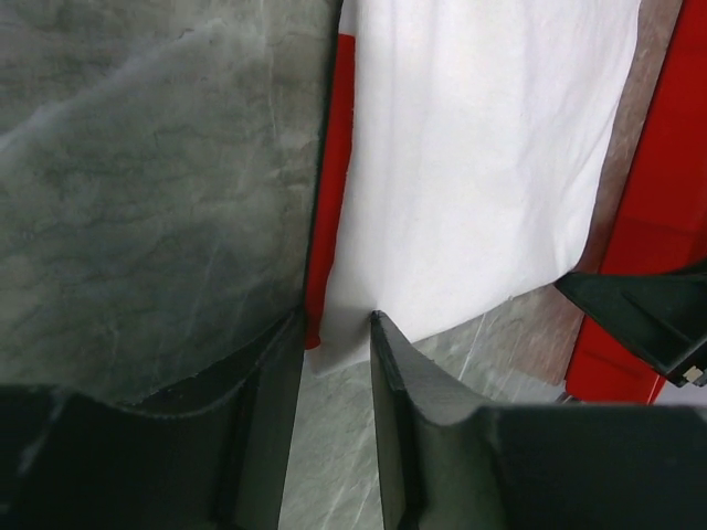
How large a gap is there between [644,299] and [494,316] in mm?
100

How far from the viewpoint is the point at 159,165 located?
10.3cm

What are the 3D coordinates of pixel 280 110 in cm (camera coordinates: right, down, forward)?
(-2.0, -4.4, 12.1)

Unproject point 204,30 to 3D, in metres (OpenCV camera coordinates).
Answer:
(-0.034, -0.056, 0.101)

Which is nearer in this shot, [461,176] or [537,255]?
[461,176]

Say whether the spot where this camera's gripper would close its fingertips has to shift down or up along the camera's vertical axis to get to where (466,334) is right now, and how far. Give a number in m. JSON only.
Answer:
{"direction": "down", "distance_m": 0.022}

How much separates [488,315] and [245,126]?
20.4 centimetres

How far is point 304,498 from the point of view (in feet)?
0.633

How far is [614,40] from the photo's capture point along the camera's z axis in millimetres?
224

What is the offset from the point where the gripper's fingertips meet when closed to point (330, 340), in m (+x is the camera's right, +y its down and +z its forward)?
(-0.002, 0.009, 0.007)

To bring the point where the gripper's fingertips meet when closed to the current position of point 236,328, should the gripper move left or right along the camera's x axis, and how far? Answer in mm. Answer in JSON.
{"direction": "left", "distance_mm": 30}

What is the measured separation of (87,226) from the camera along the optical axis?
0.317 feet

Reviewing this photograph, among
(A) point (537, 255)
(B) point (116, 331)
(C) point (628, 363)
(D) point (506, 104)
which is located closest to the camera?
(B) point (116, 331)

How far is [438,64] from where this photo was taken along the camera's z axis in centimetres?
13.7

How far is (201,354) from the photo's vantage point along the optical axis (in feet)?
0.424

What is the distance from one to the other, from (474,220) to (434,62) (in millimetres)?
69

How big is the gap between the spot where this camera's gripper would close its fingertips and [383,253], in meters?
0.028

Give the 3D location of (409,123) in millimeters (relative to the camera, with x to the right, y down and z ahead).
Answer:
(18, -46, 137)

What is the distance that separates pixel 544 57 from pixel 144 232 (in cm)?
16.6

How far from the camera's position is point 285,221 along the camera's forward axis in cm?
13.5

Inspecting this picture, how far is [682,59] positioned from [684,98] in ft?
0.106

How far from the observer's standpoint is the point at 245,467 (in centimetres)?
7.2

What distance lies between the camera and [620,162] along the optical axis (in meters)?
0.368

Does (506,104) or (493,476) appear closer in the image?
(493,476)

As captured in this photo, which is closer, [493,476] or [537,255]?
[493,476]

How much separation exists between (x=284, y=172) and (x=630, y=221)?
0.390m

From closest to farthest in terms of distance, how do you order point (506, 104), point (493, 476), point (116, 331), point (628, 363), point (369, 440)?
1. point (493, 476)
2. point (116, 331)
3. point (506, 104)
4. point (369, 440)
5. point (628, 363)
